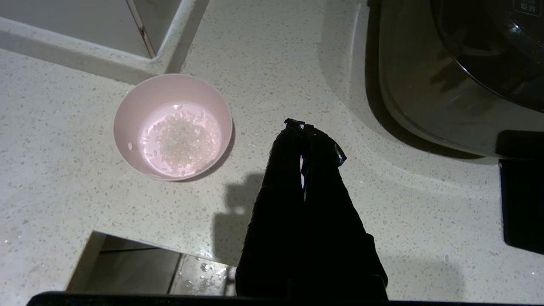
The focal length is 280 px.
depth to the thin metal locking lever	not in frame
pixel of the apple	no apple in view
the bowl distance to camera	312 mm
